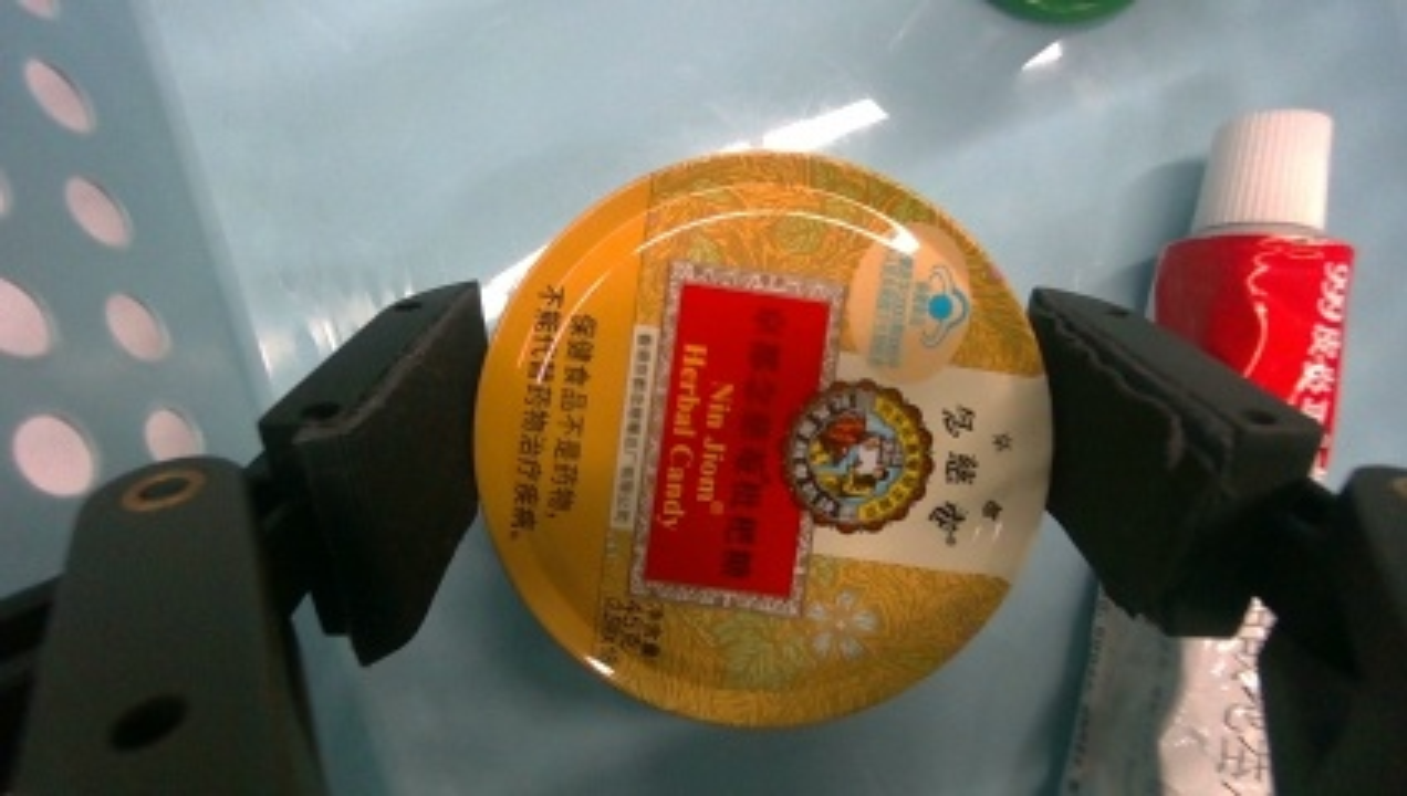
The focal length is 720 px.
Prompt: Tell me if the round yellow candy tin at x=731, y=263 is wider than 0.1 m.
Response: no

Prompt: What distance separates the round yellow candy tin at x=731, y=263 from the camera?
Response: That's 0.08 m.

Prompt: How far does the camera sit from the basket at x=101, y=200?
Response: Approximately 0.09 m.

